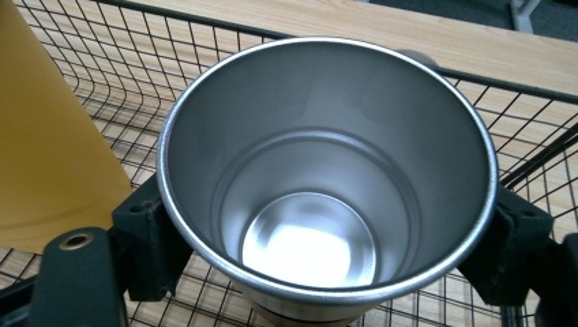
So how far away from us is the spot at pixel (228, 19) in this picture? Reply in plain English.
Looks like 0.266 m.
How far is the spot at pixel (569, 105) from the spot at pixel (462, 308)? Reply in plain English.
Around 0.191 m.
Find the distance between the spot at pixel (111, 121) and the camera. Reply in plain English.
That's 0.200 m.
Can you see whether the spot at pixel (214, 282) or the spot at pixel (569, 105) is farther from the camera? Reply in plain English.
The spot at pixel (569, 105).
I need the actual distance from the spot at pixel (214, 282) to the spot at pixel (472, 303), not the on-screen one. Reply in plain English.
0.129 m or so.
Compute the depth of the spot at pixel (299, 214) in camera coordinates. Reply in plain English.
Depth: 0.125 m.
